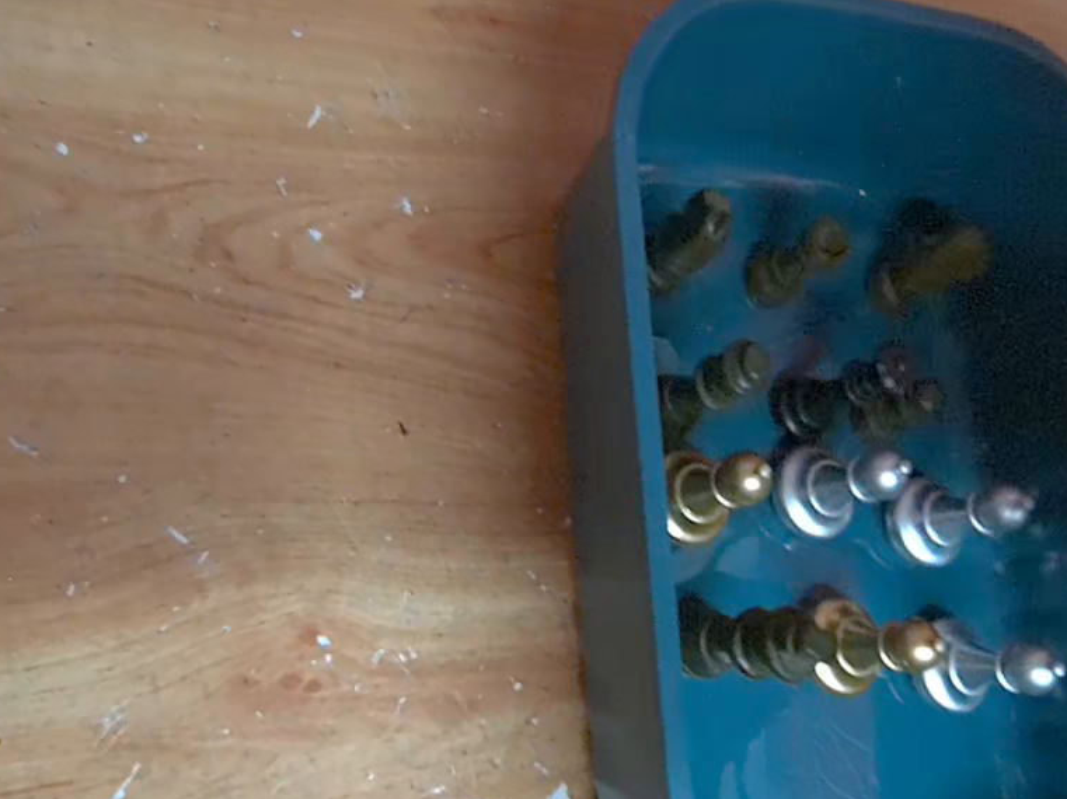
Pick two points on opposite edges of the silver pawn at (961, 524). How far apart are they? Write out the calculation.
Actual span ≈ 4.0 cm
Endpoints: (886, 518), (1019, 529)
Span in the image = √((1019 − 886)² + (529 − 518)²) = 133 px
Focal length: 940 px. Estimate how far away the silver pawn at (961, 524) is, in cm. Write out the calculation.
Distance = focal length × actual span ÷ span in the image = 940 × 4.0 ÷ 133 = 28.3 cm
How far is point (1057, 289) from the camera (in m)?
0.28
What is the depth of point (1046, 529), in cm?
27.7
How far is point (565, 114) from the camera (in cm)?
27.9
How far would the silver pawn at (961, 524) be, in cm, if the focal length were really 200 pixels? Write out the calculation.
Distance = focal length × actual span ÷ span in the image = 200 × 4.0 ÷ 133 = 6.0 cm
